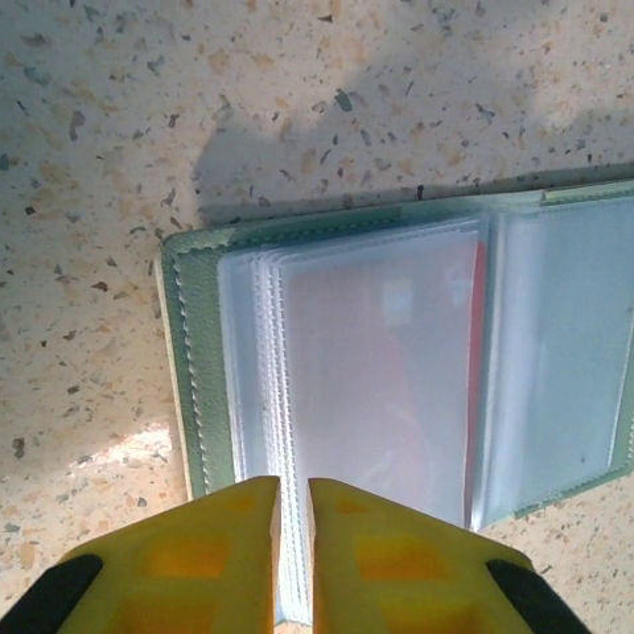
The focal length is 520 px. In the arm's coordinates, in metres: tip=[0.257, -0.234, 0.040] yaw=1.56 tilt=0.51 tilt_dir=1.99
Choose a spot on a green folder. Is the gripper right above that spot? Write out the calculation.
Green folder: at (188, 383)
Going straight down, the gripper lands at: (240, 439)
Error right in the picture: about -0.010 m
Error up in the picture: about 0.015 m
Picture right, in the arm's axes = (cos(yaw), sin(yaw)) = (cos(1.56), sin(1.56)) = (0.011, 1.000)
Picture up, in the arm's axes = (-sin(yaw), cos(yaw)) = (-1.000, 0.011)
Move = error right * picture right + error up * picture up = -0.010 * (0.011, 1.000) + 0.015 * (-1.000, 0.011) = (-0.015, -0.010) m
New position = tip + move = (0.257, -0.234) + (-0.015, -0.010) = (0.242, -0.244) m
Distance to move = sqrt((-0.015)^2 + (-0.010)^2) = 0.018 m
Lined up (within 0.02 m)? 0.018 < 0.02, so yes
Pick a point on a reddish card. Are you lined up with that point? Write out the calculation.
Reddish card: at (392, 377)
Going straight down, the gripper lands at: (240, 439)
Error right in the picture: about 0.039 m
Error up in the picture: about 0.009 m
Picture right, in the arm's axes = (cos(yaw), sin(yaw)) = (cos(1.56), sin(1.56)) = (0.011, 1.000)
Picture up, in the arm's axes = (-sin(yaw), cos(yaw)) = (-1.000, 0.011)
Move = error right * picture right + error up * picture up = 0.039 * (0.011, 1.000) + 0.009 * (-1.000, 0.011) = (-0.009, 0.039) m
New position = tip + move = (0.257, -0.234) + (-0.009, 0.039) = (0.248, -0.195) m
Distance to move = sqrt((-0.009)^2 + 0.039^2) = 0.040 m
Lined up (within 0.02 m)? 0.040 >= 0.02, so no
